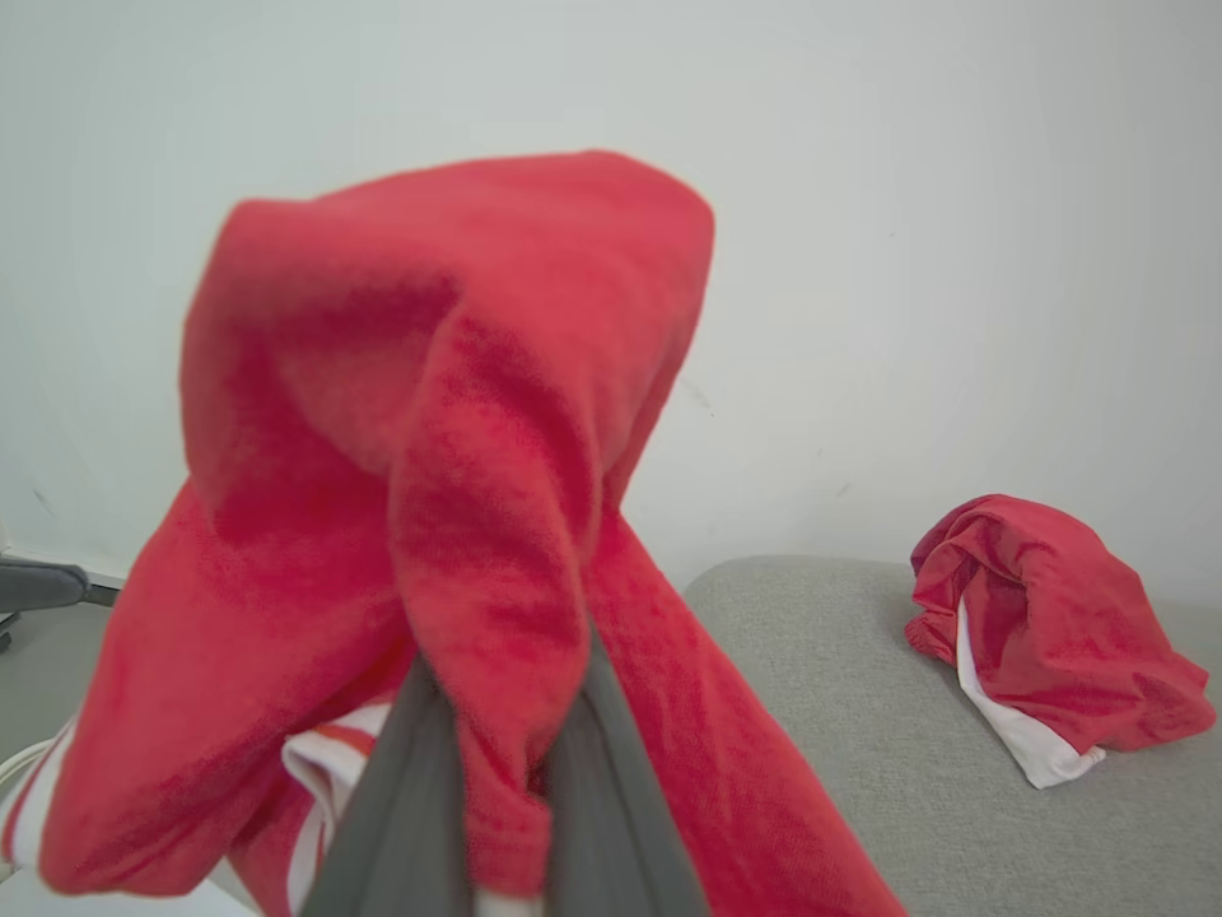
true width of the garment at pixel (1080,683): 4.2 in
